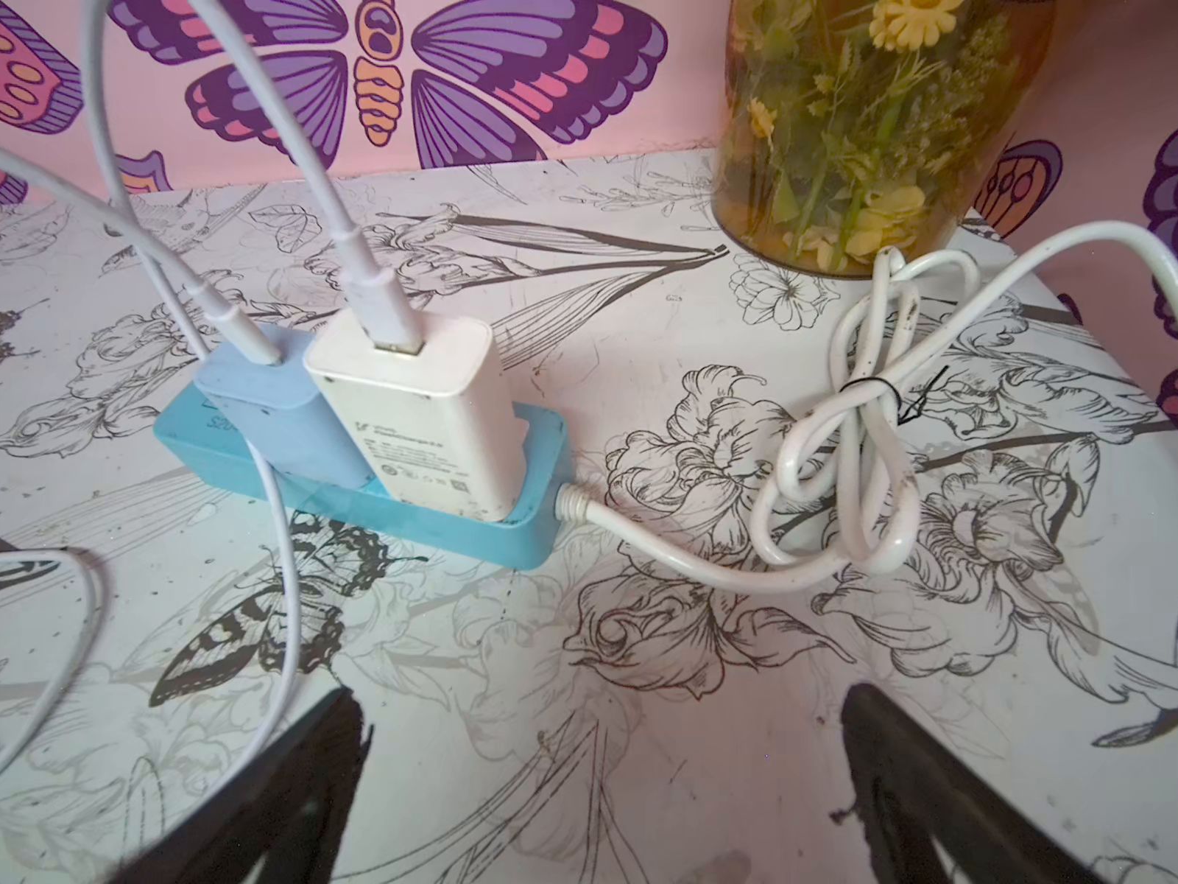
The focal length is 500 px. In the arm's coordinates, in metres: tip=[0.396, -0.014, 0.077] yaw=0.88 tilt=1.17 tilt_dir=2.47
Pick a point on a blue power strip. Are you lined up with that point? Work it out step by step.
Blue power strip: pixel (196, 431)
Going straight down, the gripper lands at: (611, 776)
Error right in the picture ≈ -0.156 m
Error up in the picture ≈ 0.099 m
Picture right, in the arm's axes = (cos(yaw), sin(yaw)) = (cos(0.88), sin(0.88)) = (0.637, 0.771)
Picture up, in the arm's axes = (-sin(yaw), cos(yaw)) = (-0.771, 0.637)
Move = error right × picture right + error up × picture up = -0.156 × (0.637, 0.771) + 0.099 × (-0.771, 0.637) = (-0.176, -0.057) m
New position = tip + move = (0.396, -0.014) + (-0.176, -0.057) = (0.220, -0.071) m
Distance to move = √((-0.176)² + (-0.057)²) = 0.185 m
Lined up (within 0.02 m)? 0.185 ≥ 0.02, so no
